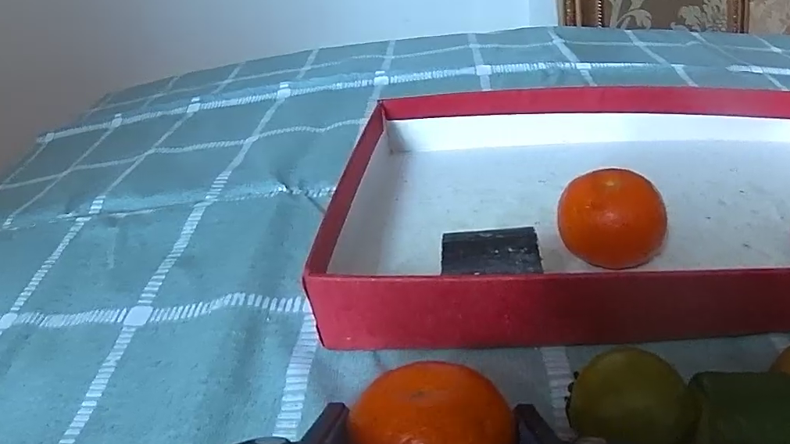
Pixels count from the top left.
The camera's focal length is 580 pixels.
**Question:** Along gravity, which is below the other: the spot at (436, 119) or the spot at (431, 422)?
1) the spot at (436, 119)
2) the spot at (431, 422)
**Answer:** 1)

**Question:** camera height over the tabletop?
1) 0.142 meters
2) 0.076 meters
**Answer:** 1)

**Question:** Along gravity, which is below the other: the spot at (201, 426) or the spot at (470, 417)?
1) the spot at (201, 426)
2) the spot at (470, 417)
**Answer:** 1)

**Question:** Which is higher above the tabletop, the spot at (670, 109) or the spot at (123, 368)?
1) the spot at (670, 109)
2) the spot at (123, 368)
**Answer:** 1)

